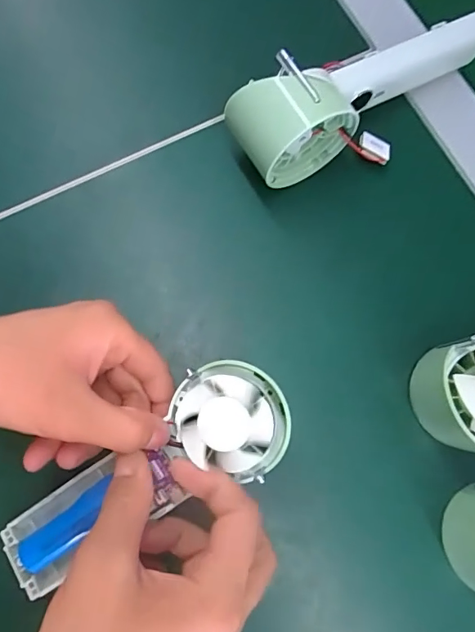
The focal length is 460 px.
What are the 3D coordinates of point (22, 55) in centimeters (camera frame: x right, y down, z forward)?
(-23.3, -28.1, 47.2)

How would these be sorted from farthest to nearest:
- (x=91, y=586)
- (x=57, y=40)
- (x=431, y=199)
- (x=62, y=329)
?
1. (x=57, y=40)
2. (x=431, y=199)
3. (x=62, y=329)
4. (x=91, y=586)

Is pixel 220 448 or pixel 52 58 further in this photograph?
pixel 52 58

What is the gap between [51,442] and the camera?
0.736 ft

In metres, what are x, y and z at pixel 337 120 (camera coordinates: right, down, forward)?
(0.057, -0.116, 0.281)

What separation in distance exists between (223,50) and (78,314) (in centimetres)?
39.1

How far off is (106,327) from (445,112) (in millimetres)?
275

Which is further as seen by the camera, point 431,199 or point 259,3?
point 259,3

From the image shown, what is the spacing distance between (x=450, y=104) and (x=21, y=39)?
1.376ft

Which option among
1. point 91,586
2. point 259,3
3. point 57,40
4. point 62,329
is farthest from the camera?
point 57,40

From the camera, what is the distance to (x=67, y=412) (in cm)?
20.3

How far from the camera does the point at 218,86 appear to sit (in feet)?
1.689

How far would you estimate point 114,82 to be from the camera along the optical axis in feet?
1.747

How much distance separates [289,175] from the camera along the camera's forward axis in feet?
1.014

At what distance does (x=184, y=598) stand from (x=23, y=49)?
20.96 inches

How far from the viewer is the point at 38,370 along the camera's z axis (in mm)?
199

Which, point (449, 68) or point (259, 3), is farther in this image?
point (259, 3)

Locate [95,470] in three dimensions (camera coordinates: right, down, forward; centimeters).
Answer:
(-8.0, 8.6, 24.5)

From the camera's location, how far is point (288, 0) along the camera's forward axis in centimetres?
40.1

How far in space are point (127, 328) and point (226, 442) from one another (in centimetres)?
7.6

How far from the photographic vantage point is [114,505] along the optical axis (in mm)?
205

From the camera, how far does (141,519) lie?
0.202 meters

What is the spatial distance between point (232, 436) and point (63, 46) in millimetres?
477
